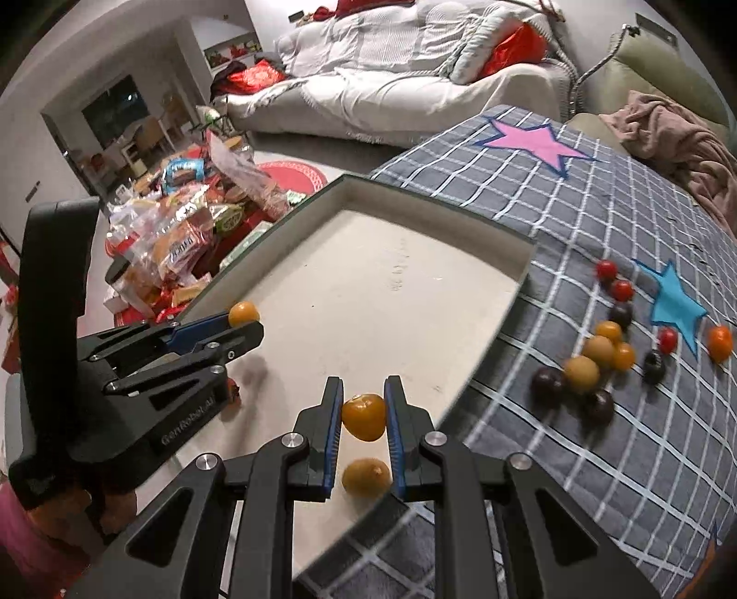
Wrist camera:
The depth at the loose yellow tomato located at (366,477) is 13.2 cm.
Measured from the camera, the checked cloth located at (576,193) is 25.3 cm away.
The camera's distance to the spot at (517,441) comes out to 14.5 cm.
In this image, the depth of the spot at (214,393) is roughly 11.0 cm.
